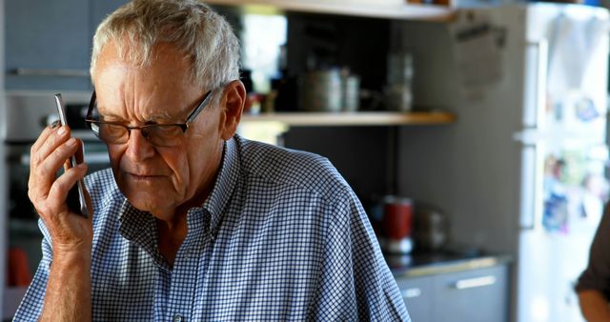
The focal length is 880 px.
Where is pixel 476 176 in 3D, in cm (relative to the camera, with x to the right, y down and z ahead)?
(74, 7, 381)

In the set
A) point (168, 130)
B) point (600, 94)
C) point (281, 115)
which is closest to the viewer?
point (168, 130)

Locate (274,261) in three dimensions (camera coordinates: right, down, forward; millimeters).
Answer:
(-46, 153, 1349)

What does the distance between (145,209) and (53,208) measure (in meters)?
0.15

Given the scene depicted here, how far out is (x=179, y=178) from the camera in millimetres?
1282

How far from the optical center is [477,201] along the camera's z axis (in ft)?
12.5

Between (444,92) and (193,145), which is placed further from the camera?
(444,92)

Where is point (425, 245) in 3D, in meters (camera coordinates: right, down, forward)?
(0.52, 0.37, 3.83)

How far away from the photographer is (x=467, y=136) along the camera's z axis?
384 centimetres

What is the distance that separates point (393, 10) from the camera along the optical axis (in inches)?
140

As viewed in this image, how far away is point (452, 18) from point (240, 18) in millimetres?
921

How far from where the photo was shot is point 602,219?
6.56 feet

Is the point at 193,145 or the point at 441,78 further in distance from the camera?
the point at 441,78

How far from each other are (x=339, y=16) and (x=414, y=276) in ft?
3.97

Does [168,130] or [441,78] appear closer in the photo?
[168,130]

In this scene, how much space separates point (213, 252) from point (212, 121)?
0.20 m

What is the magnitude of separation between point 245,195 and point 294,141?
235cm

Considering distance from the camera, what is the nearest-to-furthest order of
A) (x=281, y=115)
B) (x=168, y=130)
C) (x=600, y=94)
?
(x=168, y=130)
(x=281, y=115)
(x=600, y=94)

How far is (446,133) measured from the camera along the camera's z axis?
394cm

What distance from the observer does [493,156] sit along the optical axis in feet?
12.3

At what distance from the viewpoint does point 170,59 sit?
1.23 m

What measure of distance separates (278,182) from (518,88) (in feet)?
7.89

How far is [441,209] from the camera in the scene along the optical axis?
396cm
